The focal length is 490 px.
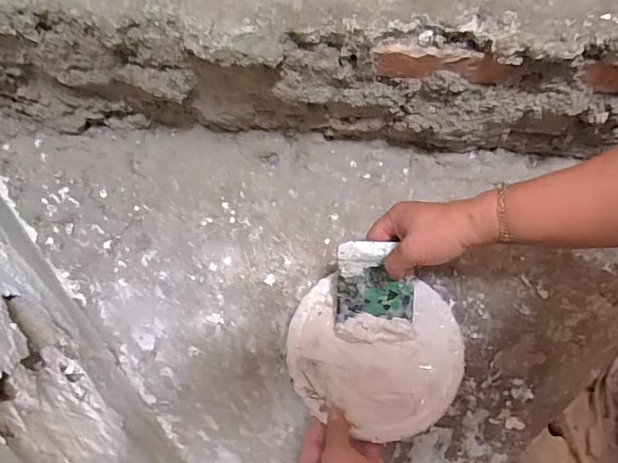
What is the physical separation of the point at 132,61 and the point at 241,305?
0.977ft

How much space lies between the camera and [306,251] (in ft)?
1.96

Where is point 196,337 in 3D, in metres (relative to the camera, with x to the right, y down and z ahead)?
(-0.131, 0.122, 0.565)

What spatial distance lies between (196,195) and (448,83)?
331 mm

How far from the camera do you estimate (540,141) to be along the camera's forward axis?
0.57m

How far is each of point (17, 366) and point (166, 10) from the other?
1.149ft

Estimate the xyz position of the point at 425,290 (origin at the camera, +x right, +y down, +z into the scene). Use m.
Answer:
(0.126, 0.064, 0.529)

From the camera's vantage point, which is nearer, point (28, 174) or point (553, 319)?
point (553, 319)

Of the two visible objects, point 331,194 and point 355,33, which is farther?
point 331,194

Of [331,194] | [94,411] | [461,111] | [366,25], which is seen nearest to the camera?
[94,411]

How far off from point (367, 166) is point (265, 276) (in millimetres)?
192

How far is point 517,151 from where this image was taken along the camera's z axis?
1.963 feet

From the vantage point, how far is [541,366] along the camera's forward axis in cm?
53.4

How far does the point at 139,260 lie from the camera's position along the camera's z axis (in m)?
0.60

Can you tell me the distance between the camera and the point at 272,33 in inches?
18.48

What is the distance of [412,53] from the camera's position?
0.47m

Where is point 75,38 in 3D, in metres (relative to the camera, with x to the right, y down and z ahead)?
(-0.242, -0.200, 0.506)

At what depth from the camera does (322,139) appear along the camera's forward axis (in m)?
0.62

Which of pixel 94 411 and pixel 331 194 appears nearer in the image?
pixel 94 411

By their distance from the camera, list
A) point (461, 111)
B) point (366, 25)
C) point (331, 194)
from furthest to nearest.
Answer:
point (331, 194), point (461, 111), point (366, 25)

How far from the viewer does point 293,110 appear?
1.887ft

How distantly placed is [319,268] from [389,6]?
0.960 ft

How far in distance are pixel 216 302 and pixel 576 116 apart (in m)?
0.45
